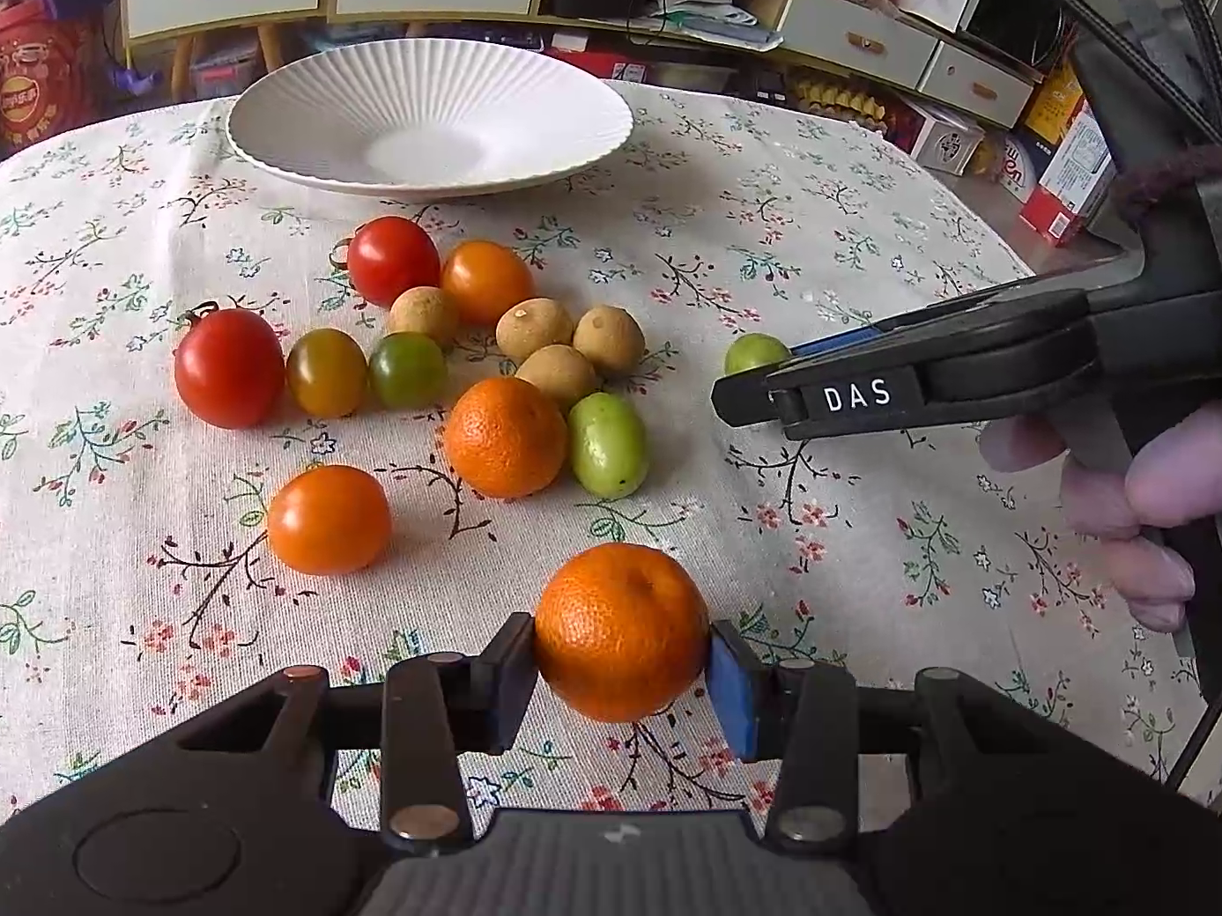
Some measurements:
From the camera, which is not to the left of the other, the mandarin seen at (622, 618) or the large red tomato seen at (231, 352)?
the mandarin
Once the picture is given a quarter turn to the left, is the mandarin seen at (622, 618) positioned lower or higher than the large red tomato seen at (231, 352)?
higher
